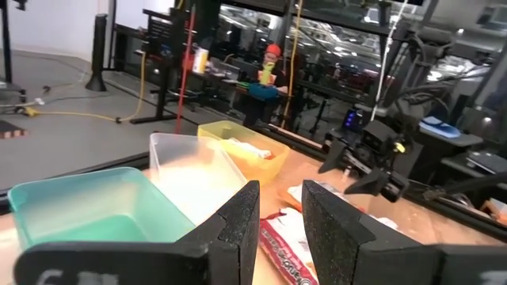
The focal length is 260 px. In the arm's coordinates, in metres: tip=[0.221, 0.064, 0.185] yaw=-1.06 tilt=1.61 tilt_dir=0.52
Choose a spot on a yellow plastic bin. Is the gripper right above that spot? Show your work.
Yellow plastic bin: at (259, 169)
Going straight down, the gripper lands: below the picture
Gap right in the picture ≈ 0.041 m
Gap up in the picture ≈ 0.380 m
Picture right, in the arm's axes = (cos(yaw), sin(yaw)) = (cos(-1.06), sin(-1.06)) = (0.489, -0.872)
Picture up, in the arm's axes = (-sin(yaw), cos(yaw)) = (0.872, 0.489)
Move = gap right × picture right + gap up × picture up = 0.041 × (0.489, -0.872) + 0.380 × (0.872, 0.489) = (0.351, 0.150) m
Goal = tip + move = (0.221, 0.064) + (0.351, 0.150) = (0.572, 0.214) m
Length of the move = √(0.351² + 0.150²) = 0.382 m
Lined up (within 0.02 m)? 0.382 ≥ 0.02, so no
